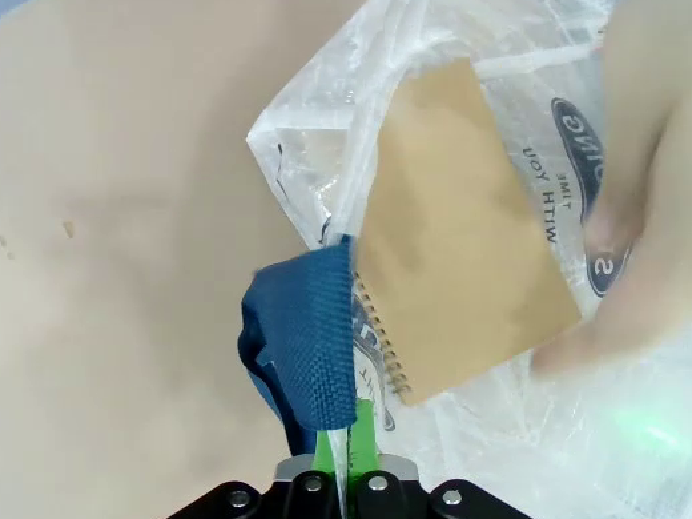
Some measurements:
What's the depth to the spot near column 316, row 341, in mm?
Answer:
about 124 mm
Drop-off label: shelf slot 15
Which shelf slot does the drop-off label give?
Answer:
The label gives shelf slot 15.
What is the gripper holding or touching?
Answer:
The gripper's green-tipped fingers are at the edge of the plastic bag, next to a piece of blue fabric.
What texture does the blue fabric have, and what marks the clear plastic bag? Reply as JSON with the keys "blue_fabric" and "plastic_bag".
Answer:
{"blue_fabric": "woven", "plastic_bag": "printed lettering"}
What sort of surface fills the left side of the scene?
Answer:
A plain beige surface
